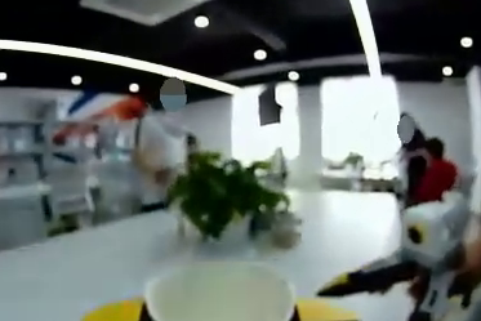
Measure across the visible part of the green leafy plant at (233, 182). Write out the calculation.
Actual size ≈ 30.7 cm
Edges: (179, 207), (267, 168)
Size in pixels = √((267 - 179)² + (207 - 168)²) = 96 px
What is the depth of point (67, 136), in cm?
474.9
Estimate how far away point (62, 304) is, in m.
0.50
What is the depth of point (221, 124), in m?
6.22
